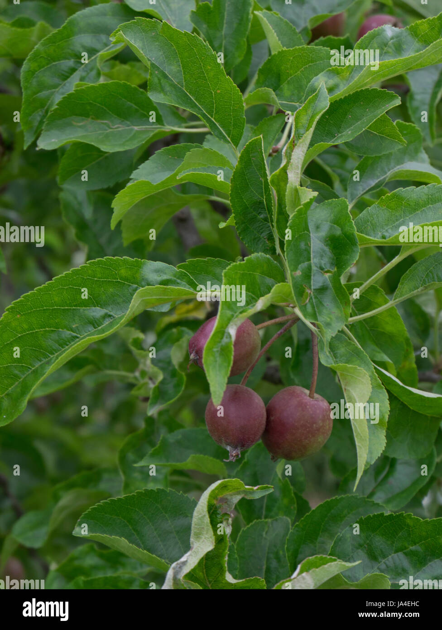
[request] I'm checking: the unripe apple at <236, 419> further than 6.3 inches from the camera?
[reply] Yep
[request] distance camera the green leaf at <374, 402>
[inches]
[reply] Roughly 14.8 inches
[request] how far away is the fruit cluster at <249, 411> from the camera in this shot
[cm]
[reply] Roughly 38.7 centimeters
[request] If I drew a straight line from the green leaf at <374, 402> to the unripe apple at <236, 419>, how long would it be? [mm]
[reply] Roughly 53 millimeters
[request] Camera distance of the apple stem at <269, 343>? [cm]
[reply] Roughly 40.3 centimeters
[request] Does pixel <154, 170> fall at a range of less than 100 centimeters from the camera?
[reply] Yep
